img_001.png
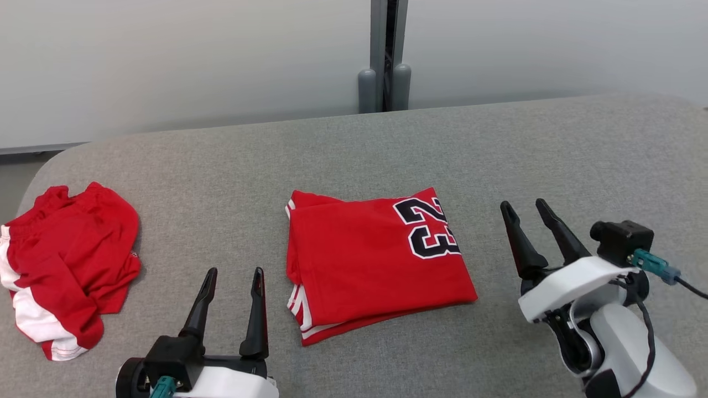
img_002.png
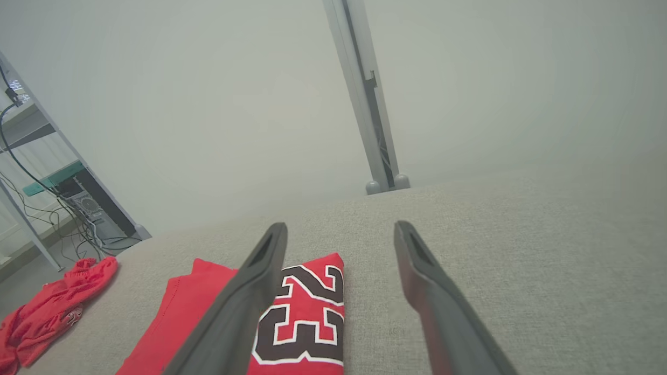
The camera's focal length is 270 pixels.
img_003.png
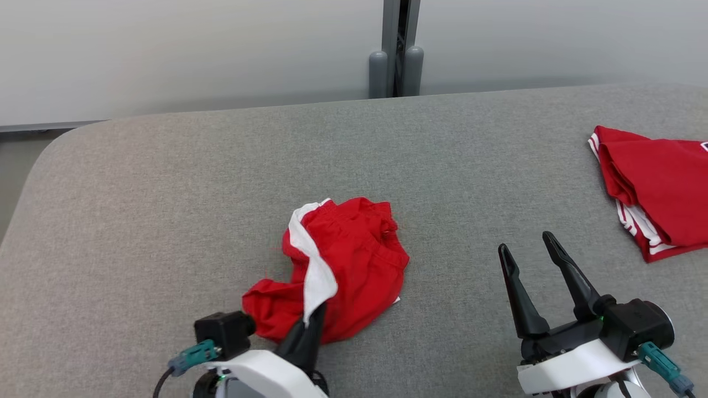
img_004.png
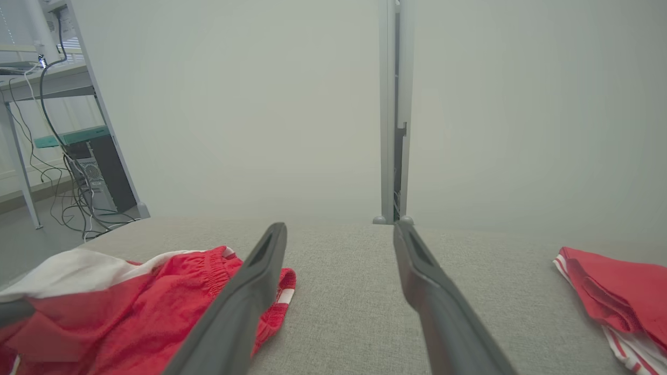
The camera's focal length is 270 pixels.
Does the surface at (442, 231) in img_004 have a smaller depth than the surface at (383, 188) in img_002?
yes
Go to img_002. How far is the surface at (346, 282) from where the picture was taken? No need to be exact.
26 cm
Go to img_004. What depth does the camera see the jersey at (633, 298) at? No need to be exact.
21 cm
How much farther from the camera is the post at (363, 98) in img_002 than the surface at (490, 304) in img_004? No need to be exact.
37 cm
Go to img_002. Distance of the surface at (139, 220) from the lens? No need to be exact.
102 cm
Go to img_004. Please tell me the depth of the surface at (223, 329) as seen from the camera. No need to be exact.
6 cm
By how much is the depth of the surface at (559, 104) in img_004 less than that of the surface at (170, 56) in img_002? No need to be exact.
11 cm
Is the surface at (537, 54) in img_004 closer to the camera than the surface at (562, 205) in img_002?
no
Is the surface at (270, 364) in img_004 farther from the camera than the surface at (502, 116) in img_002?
no
